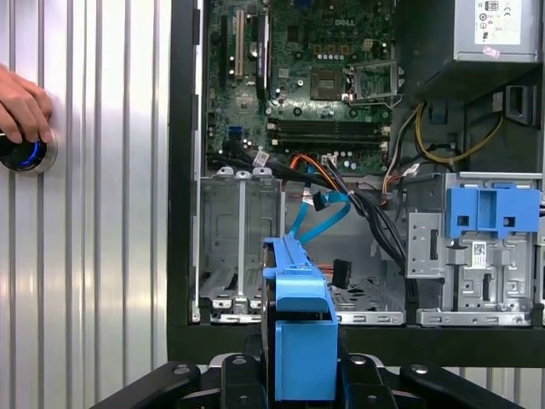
I need to know if point (x=328, y=262) is closer than 700 mm to the camera. Yes or no?
=> Yes.
What's the camera's distance to the empty silver drive cage at (x=241, y=248)? Use mm.
=> That's 317 mm.
which is deeper point (x=480, y=256) or point (x=230, y=34)
=> Point (x=230, y=34) is farther.
I need to know: is point (x=381, y=155) over 300 mm from the camera? Yes or no?
=> Yes.
checking depth order, point (x=430, y=296) or point (x=347, y=78) nearer the camera?
=> Point (x=430, y=296).
Estimate the distance that separates point (x=347, y=78) and the empty silver drive cage at (x=241, y=248). Use mm.
=> It's about 281 mm.
How far back from the lens is point (x=386, y=224)? Use mm.
=> Close to 376 mm.
